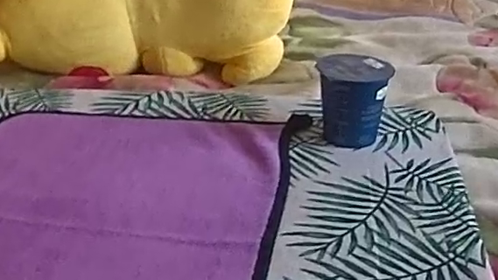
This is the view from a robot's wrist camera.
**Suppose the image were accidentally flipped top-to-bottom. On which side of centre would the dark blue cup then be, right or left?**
Right

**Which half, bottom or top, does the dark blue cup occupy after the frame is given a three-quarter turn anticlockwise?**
Bottom

